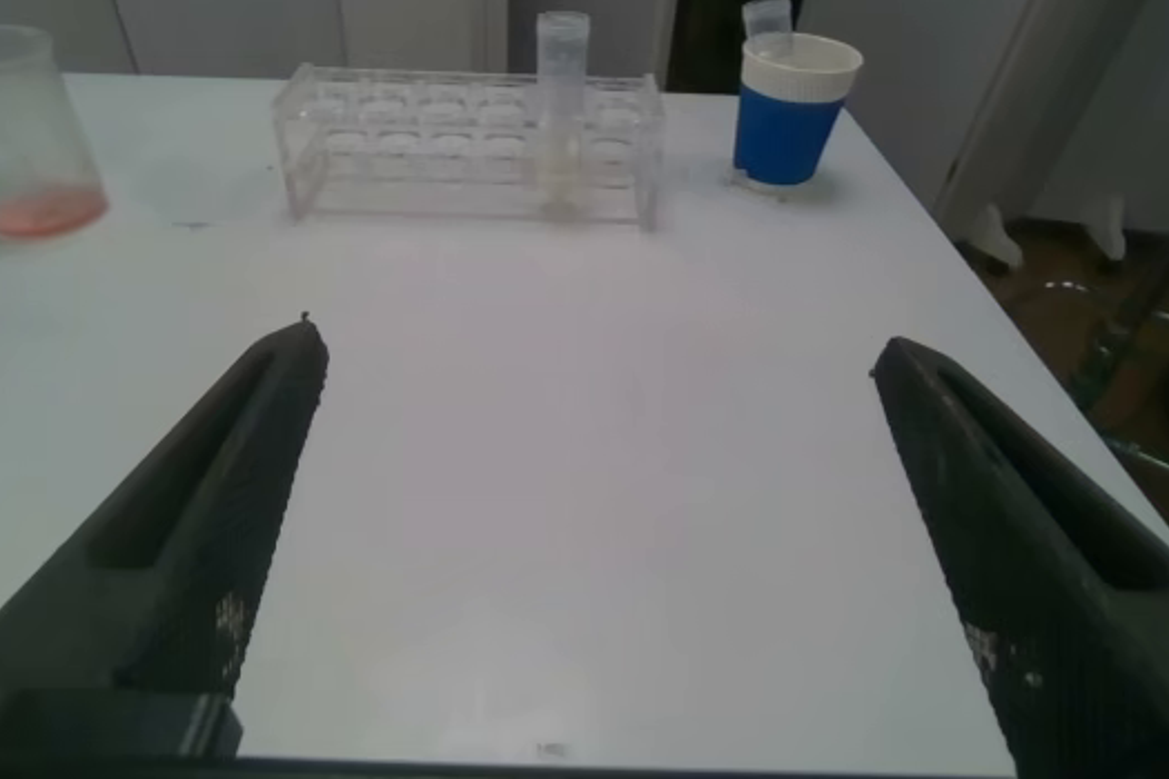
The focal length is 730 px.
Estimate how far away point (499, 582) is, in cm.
28.0
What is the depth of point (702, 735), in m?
0.239
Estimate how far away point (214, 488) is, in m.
0.079
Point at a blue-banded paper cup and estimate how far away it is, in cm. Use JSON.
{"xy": [796, 87], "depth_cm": 46.0}
